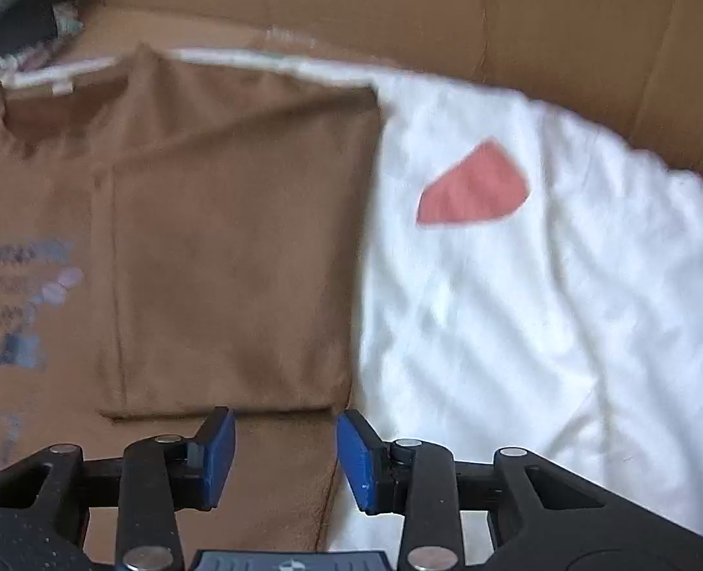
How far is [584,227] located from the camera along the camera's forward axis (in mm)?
259

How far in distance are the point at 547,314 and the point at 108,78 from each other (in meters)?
0.389

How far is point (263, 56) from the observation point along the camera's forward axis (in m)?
0.374

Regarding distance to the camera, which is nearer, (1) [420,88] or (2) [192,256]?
(2) [192,256]

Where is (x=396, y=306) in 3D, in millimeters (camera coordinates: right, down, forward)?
(24, 11, 254)

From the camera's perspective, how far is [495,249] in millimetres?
262

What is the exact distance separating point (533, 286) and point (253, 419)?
0.532 feet

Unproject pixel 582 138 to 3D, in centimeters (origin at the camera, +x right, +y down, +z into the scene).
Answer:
(15.8, -9.9, 28.8)

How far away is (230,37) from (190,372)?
0.352 metres

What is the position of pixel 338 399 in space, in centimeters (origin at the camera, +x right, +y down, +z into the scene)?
(-0.6, 5.5, 22.6)

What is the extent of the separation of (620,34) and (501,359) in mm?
211

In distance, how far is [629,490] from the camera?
7.60 inches

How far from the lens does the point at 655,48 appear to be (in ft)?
0.732

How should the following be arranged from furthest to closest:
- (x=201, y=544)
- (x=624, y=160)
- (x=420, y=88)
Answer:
(x=420, y=88)
(x=624, y=160)
(x=201, y=544)

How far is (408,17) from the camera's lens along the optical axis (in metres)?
0.331

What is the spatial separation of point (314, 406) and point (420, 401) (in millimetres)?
51

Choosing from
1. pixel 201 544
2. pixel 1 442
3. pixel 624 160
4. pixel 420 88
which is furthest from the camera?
pixel 420 88

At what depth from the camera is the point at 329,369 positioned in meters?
0.233

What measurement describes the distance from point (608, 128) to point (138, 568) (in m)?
0.364

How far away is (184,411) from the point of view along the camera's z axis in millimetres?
224

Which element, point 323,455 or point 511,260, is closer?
point 323,455

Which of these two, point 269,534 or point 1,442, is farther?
point 1,442

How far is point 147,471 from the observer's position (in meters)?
0.075
